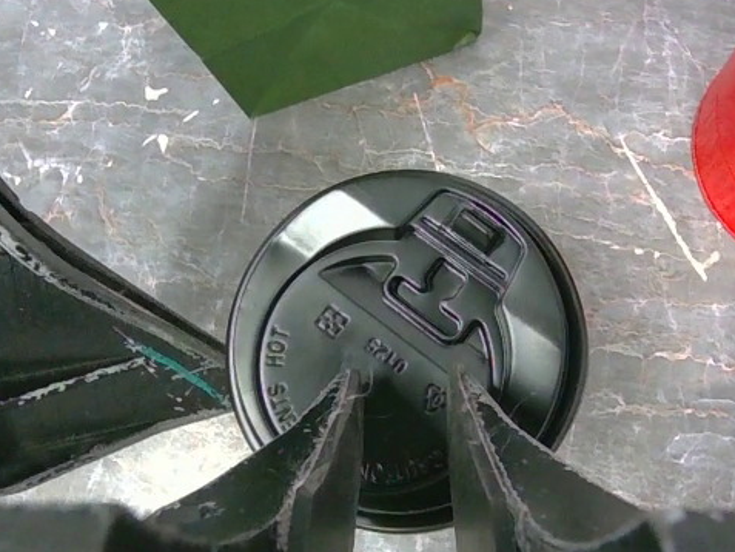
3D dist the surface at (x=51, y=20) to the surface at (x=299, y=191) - 6.2 inches
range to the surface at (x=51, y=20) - 13.3 inches
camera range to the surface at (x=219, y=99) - 12.3 inches
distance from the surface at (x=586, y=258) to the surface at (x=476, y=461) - 7.6 inches
